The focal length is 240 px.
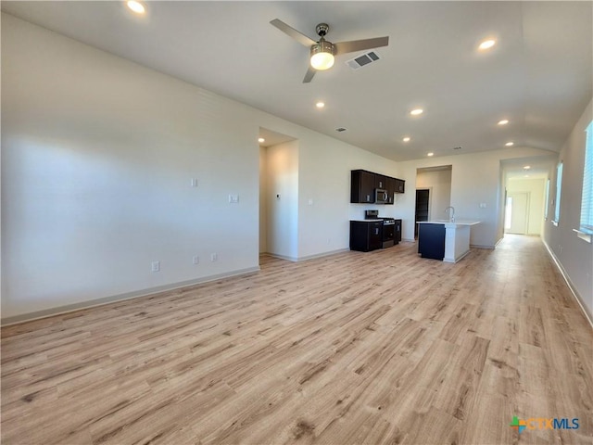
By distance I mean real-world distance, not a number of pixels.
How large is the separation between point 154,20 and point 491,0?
9.53 ft

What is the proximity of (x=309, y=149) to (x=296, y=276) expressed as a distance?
2.85 metres

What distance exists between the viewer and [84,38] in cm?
258

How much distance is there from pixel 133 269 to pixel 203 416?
2.36m

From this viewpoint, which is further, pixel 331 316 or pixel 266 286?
pixel 266 286

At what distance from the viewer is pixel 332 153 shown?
6.02 m

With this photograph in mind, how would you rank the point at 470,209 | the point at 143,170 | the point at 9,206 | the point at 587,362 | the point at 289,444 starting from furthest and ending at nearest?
the point at 470,209 → the point at 143,170 → the point at 9,206 → the point at 587,362 → the point at 289,444

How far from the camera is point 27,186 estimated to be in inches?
94.0

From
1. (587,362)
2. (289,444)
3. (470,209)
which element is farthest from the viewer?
(470,209)

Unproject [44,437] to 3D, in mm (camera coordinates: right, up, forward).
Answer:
(-1277, -1085, 1226)

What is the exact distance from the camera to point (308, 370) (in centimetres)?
174

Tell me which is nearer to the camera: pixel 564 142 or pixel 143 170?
pixel 143 170

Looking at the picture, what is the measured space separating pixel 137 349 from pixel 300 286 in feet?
6.86

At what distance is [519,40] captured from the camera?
7.66 ft

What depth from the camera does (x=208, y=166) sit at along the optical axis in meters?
3.72

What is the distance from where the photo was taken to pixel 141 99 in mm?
3064

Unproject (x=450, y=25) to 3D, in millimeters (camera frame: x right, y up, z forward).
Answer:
(1401, 1788, 2201)

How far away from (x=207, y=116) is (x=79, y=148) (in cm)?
165

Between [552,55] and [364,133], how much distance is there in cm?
334

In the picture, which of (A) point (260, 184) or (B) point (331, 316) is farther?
(A) point (260, 184)

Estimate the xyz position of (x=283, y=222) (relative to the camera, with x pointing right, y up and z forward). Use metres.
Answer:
(-0.30, 0.01, 5.49)

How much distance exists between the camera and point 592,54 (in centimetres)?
222

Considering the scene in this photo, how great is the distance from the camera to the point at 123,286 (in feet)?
9.85
